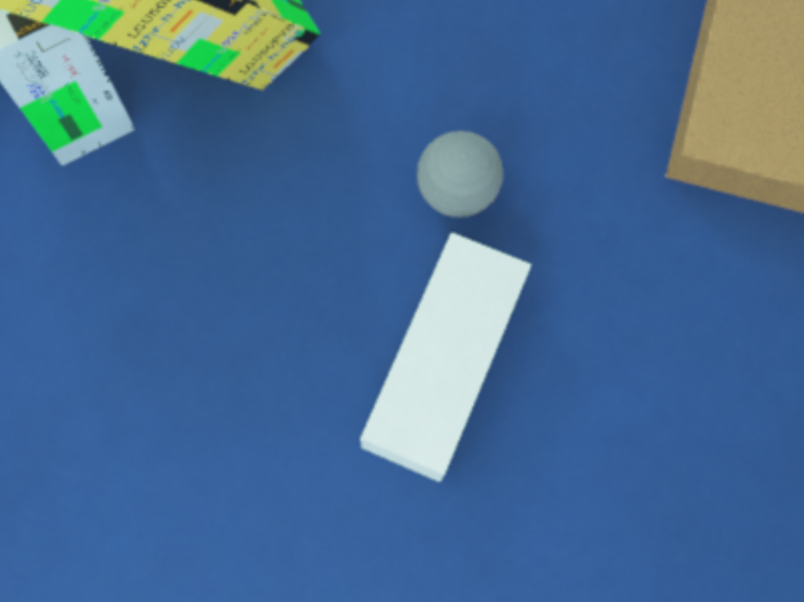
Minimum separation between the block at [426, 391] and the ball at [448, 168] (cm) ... 1.4
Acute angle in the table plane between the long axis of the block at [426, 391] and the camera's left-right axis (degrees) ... 67
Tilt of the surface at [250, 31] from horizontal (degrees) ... 90
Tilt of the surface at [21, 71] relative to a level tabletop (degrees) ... 90
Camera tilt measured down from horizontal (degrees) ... 73
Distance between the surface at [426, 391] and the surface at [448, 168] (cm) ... 10.9
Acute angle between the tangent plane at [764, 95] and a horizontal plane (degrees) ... 0
